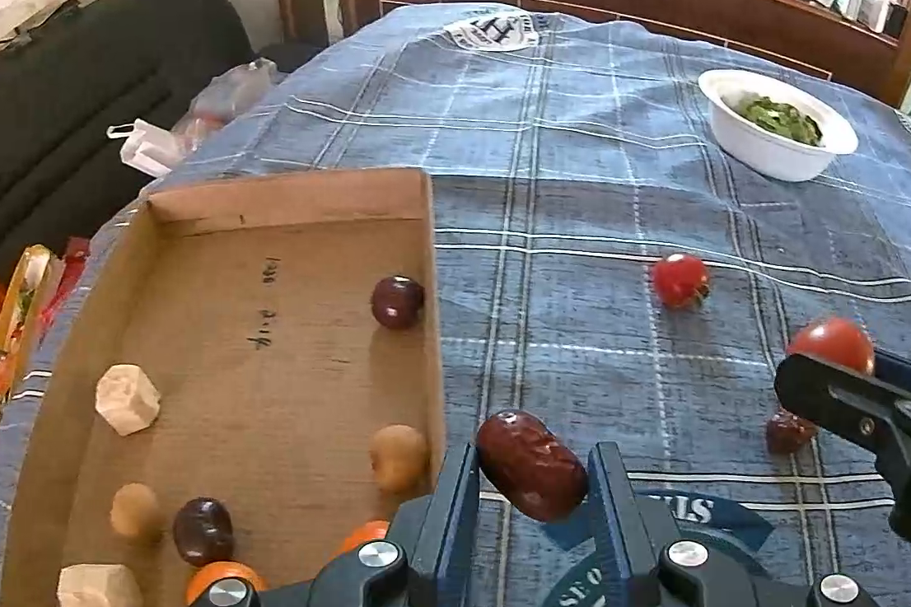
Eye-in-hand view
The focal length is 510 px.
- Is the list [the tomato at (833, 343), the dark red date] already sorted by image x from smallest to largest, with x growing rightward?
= no
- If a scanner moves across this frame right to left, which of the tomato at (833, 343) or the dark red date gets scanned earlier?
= the tomato
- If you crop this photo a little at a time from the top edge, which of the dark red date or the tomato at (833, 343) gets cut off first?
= the tomato
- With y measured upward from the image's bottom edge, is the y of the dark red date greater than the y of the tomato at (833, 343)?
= no
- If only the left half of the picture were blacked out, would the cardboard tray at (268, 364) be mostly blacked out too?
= yes
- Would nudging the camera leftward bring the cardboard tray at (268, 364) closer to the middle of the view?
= yes
